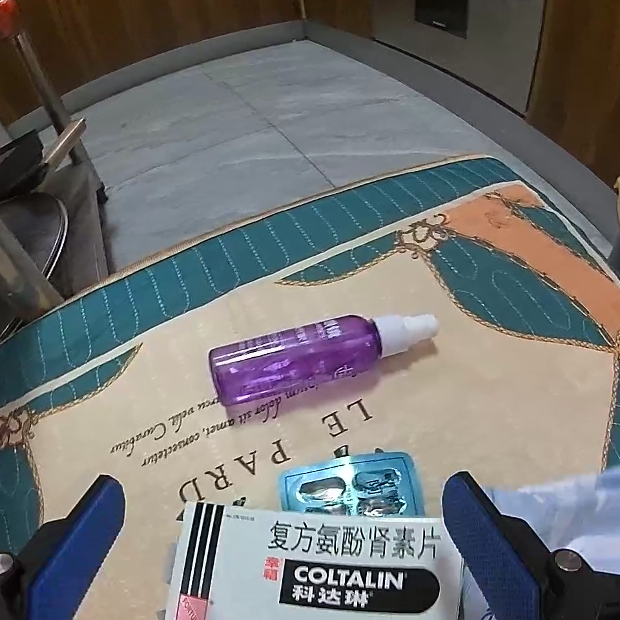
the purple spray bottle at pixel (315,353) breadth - 3.0 centimeters
